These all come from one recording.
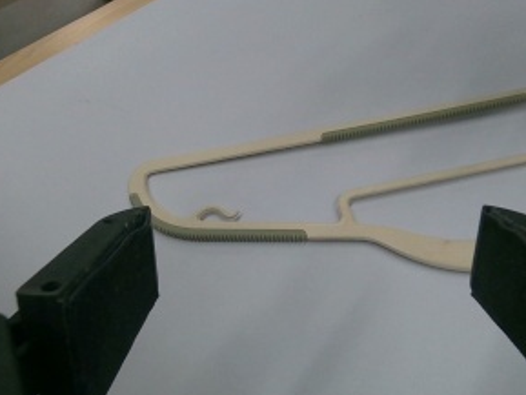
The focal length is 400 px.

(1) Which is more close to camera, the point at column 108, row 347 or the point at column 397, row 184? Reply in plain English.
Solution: Closer: the point at column 108, row 347
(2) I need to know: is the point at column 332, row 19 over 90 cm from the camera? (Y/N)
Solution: N.
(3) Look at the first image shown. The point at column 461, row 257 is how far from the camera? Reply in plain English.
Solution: Somewhere near 20.4 cm.
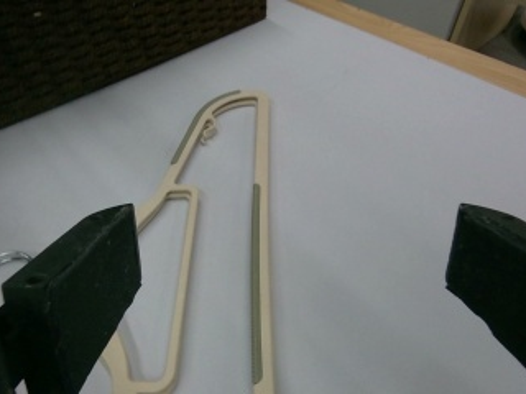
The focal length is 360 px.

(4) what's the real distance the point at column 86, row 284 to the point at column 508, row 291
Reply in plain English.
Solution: I'd say 8.9 cm.
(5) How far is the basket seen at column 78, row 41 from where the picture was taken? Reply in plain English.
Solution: Around 35.3 cm.
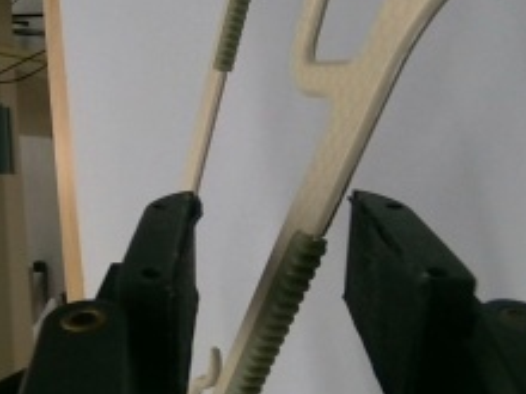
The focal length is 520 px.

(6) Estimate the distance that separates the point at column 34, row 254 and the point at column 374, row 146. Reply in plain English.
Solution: Straight line: 224.1 cm.
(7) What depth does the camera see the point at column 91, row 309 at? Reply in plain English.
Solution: Depth: 7.0 cm.
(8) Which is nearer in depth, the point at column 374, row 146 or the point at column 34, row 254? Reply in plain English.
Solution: Going with the point at column 374, row 146.
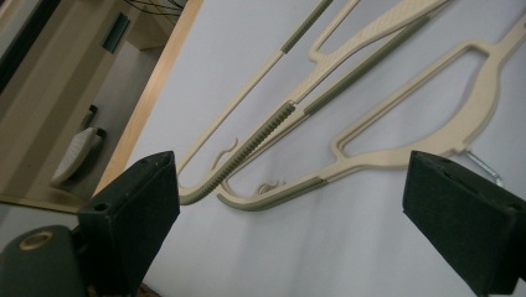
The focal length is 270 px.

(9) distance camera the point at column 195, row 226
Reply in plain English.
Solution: Roughly 31.3 cm from the viewpoint.
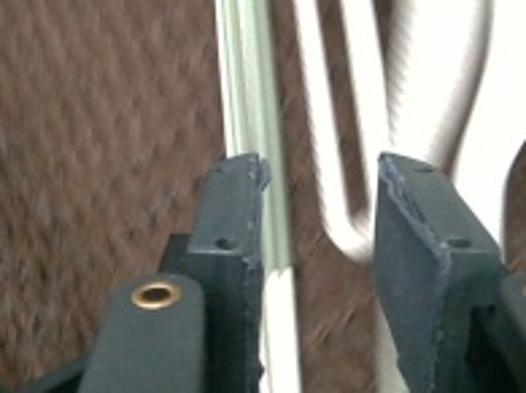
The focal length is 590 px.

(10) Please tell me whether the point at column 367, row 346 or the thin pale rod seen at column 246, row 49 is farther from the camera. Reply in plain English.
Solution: The thin pale rod seen at column 246, row 49, I'd say.
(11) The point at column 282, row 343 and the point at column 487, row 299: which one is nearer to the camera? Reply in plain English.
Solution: The point at column 487, row 299 is closest.
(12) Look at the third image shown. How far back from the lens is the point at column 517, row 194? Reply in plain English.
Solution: Roughly 19.1 cm from the viewpoint.
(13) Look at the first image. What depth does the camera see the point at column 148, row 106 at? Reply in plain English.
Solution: Close to 32.6 cm.
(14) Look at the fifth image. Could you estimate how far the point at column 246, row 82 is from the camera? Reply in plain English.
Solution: Looks like 24.9 cm.
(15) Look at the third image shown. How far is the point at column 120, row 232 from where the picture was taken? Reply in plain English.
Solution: 40.9 cm from the camera.
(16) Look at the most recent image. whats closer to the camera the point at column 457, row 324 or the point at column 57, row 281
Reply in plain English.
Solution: Closer: the point at column 457, row 324
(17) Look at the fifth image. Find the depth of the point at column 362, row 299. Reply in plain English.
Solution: That's 21.6 cm.
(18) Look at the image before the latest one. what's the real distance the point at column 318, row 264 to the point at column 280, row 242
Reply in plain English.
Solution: Around 4.0 cm.
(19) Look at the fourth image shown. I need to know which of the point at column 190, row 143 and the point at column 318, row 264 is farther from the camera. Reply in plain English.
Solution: The point at column 190, row 143, by depth.
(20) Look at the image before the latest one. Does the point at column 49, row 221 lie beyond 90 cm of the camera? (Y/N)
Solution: Y.
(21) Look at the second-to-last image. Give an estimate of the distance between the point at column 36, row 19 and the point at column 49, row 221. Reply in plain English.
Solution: Around 84.7 cm.
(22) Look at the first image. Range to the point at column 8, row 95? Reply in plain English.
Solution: The point at column 8, row 95 sits about 36.1 cm away.
